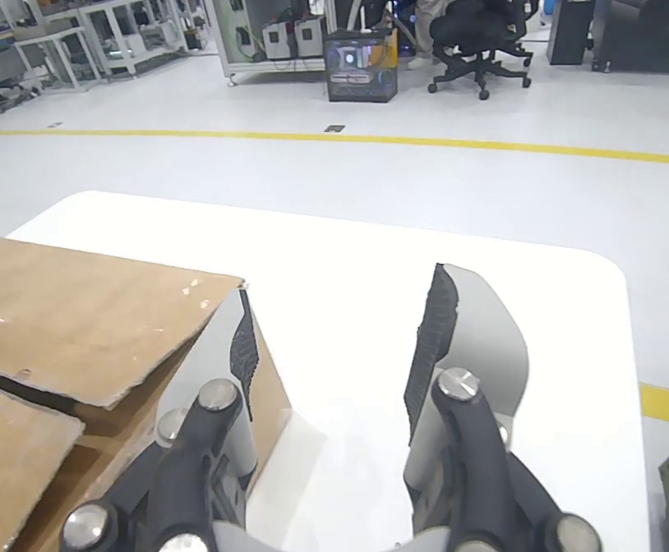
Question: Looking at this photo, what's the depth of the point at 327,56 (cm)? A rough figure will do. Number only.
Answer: 283

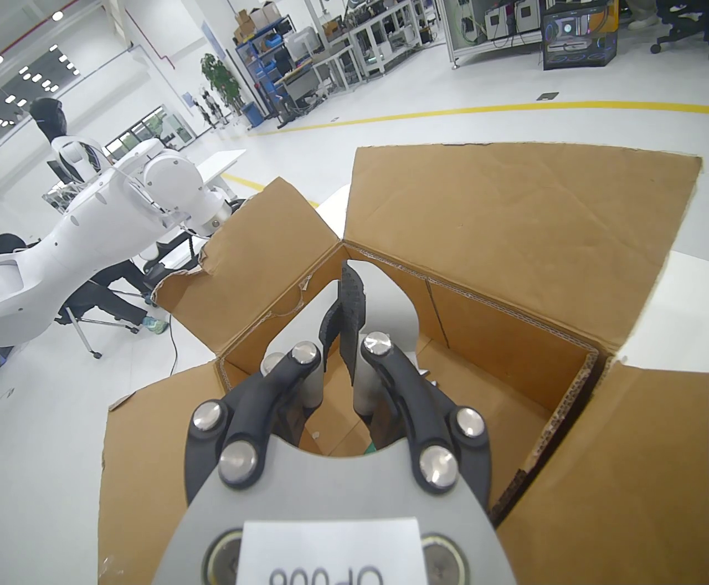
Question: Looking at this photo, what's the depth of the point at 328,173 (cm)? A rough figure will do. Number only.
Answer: 257

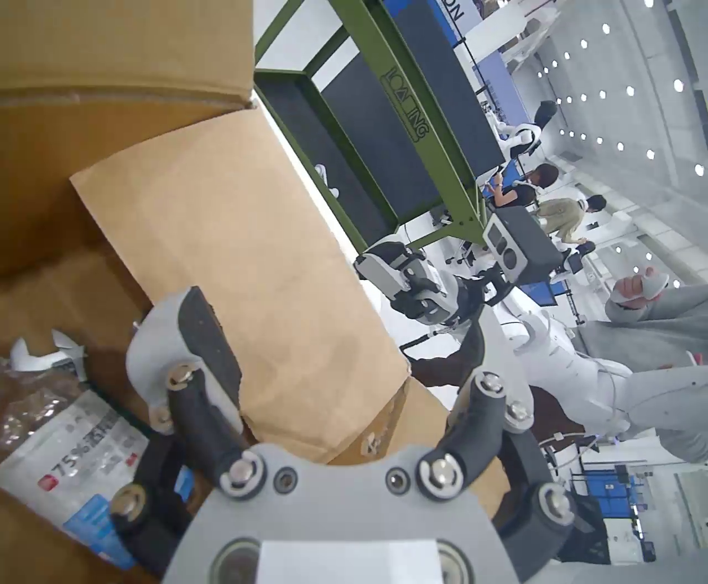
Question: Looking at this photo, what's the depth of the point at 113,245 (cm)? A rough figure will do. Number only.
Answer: 13

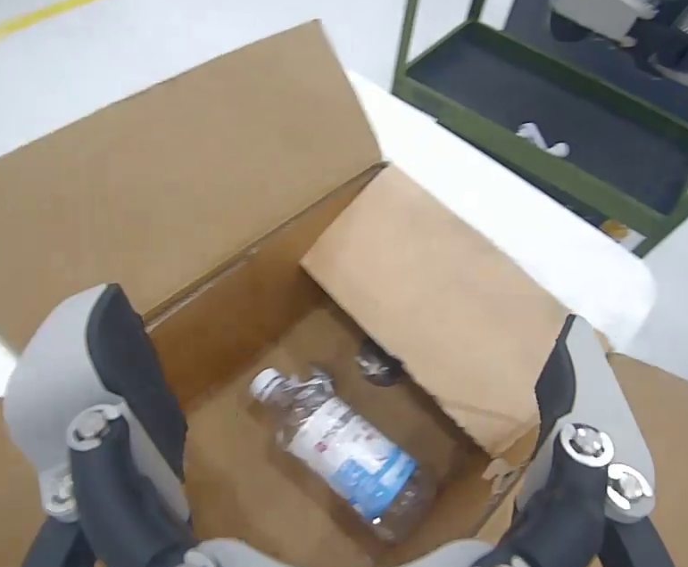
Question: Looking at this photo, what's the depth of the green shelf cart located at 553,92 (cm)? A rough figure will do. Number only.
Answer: 103

